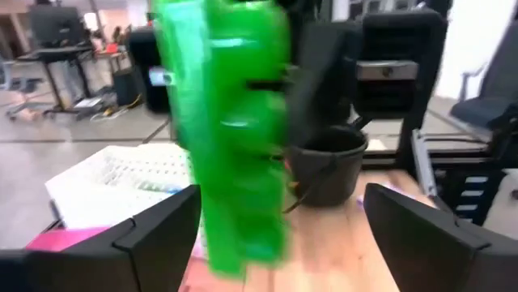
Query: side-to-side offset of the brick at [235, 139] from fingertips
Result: 20 millimetres left.
